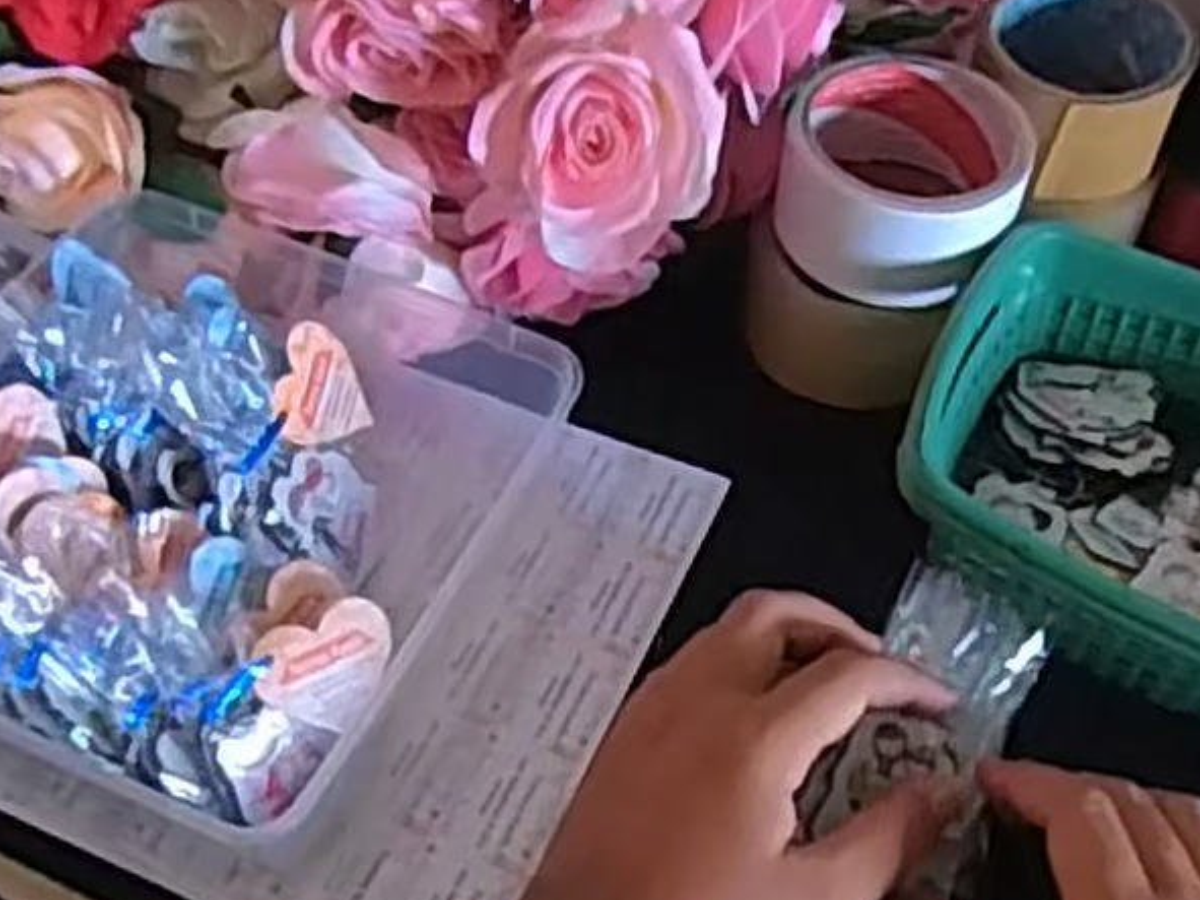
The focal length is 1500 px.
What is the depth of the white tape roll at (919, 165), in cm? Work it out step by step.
Edges: (775, 175), (1032, 175)
Actual size: about 9.7 cm
Size in the image = 1032 - 775 = 257 px
Depth = focal length * actual size / size in the image = 1500 * 9.7 / 257 = 56.6 cm
